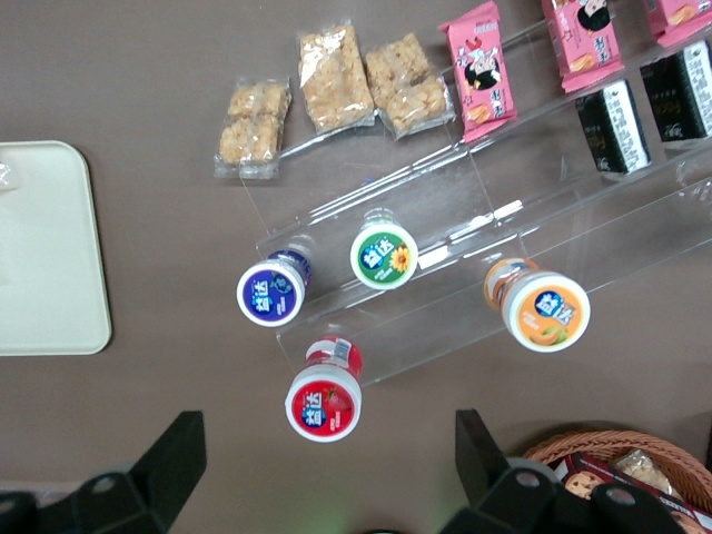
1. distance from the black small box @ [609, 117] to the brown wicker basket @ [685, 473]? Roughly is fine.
From the black small box @ [609, 117] to the brown wicker basket @ [685, 473] it is 45 centimetres.
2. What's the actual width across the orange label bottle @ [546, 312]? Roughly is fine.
A grasp on the orange label bottle @ [546, 312] requires a jaw opening of about 5 centimetres.
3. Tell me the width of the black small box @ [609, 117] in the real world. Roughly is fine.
A gripper closing on the black small box @ [609, 117] needs an opening of about 4 centimetres.
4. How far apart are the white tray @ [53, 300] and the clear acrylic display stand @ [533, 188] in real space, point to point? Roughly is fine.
The Euclidean distance from the white tray @ [53, 300] to the clear acrylic display stand @ [533, 188] measures 61 centimetres.
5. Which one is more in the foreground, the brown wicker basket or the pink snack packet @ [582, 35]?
Between the pink snack packet @ [582, 35] and the brown wicker basket, the nearer to the camera turns out to be the pink snack packet.
